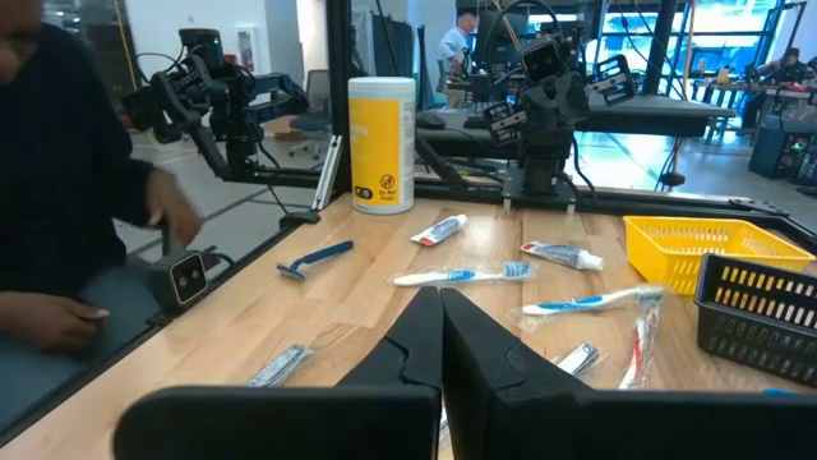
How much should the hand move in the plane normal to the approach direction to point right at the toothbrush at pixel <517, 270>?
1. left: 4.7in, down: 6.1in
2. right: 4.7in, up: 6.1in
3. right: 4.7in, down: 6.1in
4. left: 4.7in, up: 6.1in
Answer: 3
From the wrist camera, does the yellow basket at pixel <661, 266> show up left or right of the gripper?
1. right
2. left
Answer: 1
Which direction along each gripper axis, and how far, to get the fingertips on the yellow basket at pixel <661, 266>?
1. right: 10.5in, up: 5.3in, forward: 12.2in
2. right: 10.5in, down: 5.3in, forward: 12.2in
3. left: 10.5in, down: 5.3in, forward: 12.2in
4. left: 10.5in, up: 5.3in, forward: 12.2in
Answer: 2
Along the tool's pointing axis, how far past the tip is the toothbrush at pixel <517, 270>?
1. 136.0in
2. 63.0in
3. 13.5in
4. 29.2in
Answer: 3
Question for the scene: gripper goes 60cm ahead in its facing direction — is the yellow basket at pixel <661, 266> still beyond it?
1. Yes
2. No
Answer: 2
